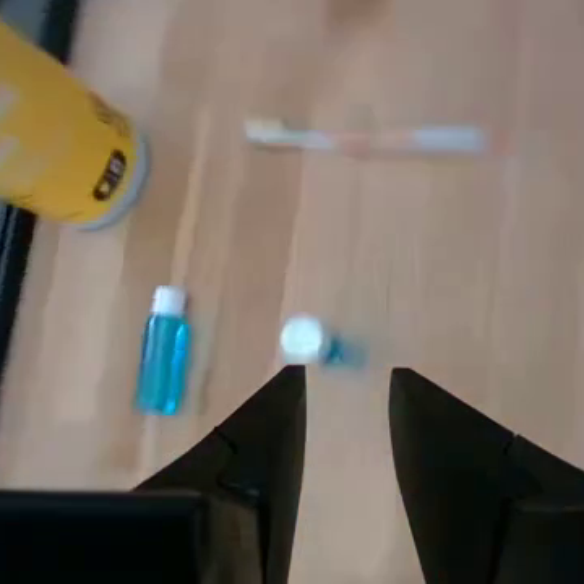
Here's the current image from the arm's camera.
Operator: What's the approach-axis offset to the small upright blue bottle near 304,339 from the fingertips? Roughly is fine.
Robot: It's 0.15 metres.
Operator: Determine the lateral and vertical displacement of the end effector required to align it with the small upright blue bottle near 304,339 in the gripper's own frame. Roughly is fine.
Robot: Shift 0.01 metres left and 0.06 metres down.
